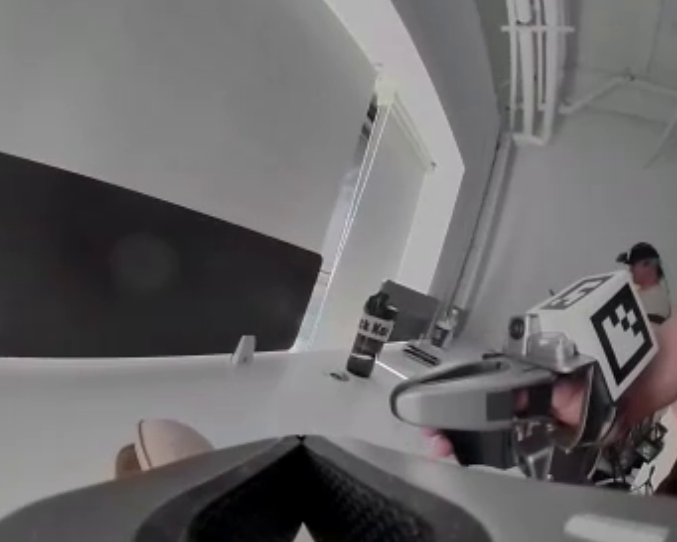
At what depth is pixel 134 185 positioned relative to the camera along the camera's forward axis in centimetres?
47.6

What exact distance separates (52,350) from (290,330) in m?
0.464

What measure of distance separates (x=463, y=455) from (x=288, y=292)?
46.9cm

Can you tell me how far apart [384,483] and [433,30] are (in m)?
1.747

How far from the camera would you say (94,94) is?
0.371m

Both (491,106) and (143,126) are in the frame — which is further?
(491,106)

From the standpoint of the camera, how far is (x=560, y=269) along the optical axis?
2.726 meters

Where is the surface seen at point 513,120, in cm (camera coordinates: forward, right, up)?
(278.7, 182.1, 158.0)

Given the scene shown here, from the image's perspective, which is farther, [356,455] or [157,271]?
[157,271]

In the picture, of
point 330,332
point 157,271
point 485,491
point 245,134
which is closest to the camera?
point 485,491

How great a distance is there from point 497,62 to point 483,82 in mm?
359

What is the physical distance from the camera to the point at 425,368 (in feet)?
3.431

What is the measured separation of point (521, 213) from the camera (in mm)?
2978

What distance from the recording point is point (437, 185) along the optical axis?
1.807 metres

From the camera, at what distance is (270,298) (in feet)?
1.896

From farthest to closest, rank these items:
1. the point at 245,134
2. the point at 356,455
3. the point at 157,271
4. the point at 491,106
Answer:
the point at 491,106 > the point at 245,134 > the point at 157,271 > the point at 356,455

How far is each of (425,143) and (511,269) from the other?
1951 mm

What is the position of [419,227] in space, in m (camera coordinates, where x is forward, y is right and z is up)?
(1.809, 0.495, 0.268)

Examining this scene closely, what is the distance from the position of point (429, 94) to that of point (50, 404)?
4.855ft

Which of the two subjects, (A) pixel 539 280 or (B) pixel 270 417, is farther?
(A) pixel 539 280

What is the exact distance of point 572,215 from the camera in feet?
9.073

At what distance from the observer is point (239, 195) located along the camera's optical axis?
0.693 m

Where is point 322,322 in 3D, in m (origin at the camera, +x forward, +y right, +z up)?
(1.205, -0.063, -0.210)
